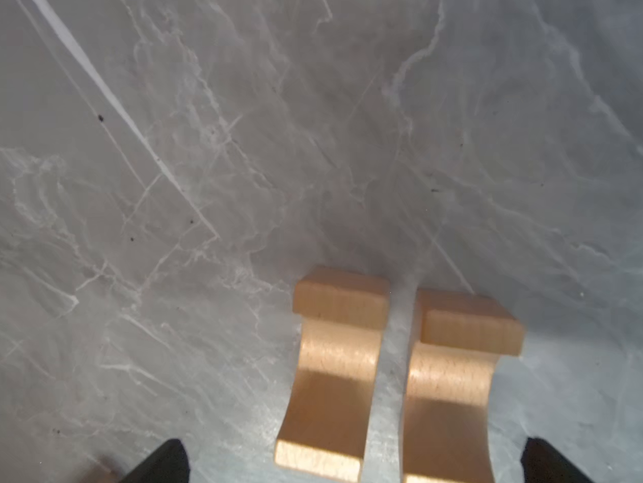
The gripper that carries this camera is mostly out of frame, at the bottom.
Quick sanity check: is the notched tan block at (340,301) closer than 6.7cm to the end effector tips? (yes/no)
Yes

